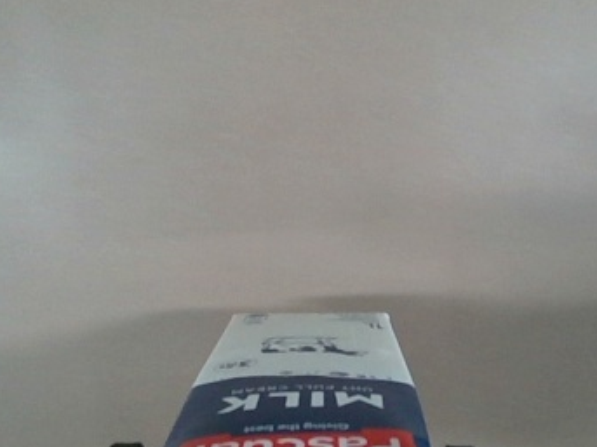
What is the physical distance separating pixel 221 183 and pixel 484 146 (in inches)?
6.20

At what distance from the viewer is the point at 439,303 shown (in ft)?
1.33

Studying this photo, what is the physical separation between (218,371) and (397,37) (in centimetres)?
24.6

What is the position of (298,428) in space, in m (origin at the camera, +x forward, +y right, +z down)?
(0.169, 0.000, 0.052)

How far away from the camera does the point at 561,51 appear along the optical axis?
39.7 centimetres

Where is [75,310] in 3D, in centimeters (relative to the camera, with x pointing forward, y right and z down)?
(40.0, -13.0, 5.1)

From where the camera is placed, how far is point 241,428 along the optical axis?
0.557ft

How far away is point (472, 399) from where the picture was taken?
410mm

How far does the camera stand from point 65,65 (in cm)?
39.0

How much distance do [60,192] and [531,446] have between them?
0.33 metres

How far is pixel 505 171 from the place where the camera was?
401 mm

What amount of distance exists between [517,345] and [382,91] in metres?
0.18

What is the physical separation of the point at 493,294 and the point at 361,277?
0.271 feet

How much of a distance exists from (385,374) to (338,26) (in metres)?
0.24

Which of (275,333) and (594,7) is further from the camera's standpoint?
(594,7)

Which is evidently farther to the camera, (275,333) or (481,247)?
(481,247)

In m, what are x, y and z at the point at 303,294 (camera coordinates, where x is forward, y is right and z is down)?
(0.403, 0.004, 0.043)

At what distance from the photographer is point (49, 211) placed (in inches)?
15.56

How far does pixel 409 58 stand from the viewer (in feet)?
1.30

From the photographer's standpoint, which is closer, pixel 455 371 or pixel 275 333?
pixel 275 333

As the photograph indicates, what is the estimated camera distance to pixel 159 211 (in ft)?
1.30
